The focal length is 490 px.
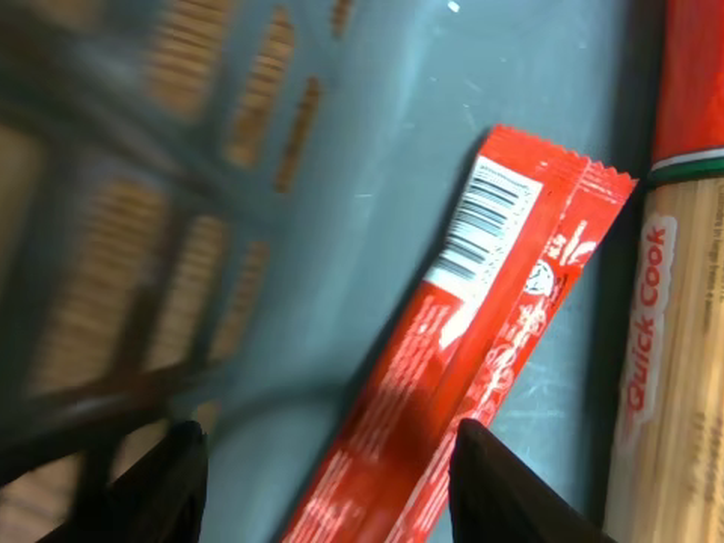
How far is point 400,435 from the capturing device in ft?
0.37

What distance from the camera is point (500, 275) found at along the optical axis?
4.44 inches

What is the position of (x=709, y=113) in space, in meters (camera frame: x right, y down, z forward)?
(0.067, -0.031, 0.100)

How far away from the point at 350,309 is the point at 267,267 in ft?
0.09

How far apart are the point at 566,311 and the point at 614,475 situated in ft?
0.12

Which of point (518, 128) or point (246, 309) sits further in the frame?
point (518, 128)

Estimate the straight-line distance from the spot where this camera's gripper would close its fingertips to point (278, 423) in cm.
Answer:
2.7

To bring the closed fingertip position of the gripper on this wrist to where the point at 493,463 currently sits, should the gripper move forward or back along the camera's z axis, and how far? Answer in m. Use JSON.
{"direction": "back", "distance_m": 0.021}

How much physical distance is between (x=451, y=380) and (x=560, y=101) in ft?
0.24

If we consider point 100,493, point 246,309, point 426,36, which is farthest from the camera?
point 426,36

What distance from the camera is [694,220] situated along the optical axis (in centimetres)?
10.0

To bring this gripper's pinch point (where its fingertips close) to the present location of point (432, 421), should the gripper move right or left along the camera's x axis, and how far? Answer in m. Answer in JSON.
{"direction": "right", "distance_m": 0.025}

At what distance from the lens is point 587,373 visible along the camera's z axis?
12.2cm

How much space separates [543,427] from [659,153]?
6.7cm

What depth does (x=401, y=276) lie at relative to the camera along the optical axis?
0.12 m

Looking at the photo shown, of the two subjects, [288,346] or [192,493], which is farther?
[288,346]

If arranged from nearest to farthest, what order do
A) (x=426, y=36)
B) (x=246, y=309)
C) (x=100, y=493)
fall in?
(x=100, y=493)
(x=246, y=309)
(x=426, y=36)

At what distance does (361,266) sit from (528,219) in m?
0.04

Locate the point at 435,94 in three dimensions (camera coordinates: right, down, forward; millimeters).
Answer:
(18, -44, 123)

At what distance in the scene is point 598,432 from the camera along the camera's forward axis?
121 millimetres

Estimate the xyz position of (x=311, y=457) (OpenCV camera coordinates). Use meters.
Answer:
(-0.013, 0.047, 0.123)

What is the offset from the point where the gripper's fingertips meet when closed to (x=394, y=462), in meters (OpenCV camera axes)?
(0.017, 0.010, 0.019)

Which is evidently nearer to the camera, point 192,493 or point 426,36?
point 192,493

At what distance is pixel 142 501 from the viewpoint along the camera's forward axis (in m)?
0.06

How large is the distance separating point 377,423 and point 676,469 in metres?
0.06

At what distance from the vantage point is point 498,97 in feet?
0.41

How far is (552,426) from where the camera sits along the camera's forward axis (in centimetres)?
12.2
